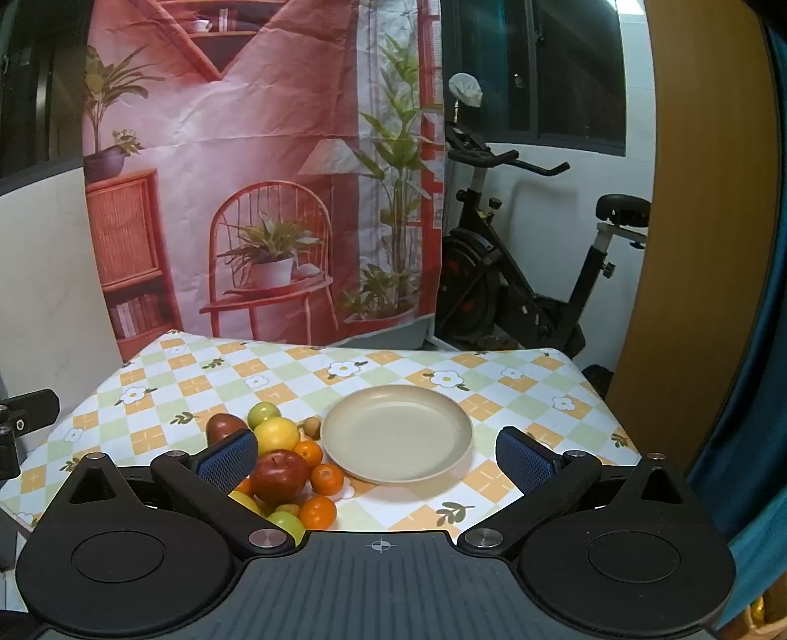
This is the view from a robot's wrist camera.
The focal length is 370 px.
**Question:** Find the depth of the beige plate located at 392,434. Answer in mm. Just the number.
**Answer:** 488

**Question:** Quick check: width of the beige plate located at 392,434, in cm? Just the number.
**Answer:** 19.4

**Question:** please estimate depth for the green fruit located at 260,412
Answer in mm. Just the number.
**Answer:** 469

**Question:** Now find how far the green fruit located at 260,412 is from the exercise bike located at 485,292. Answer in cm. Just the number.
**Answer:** 120.9

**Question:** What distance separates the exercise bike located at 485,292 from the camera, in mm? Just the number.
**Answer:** 1471

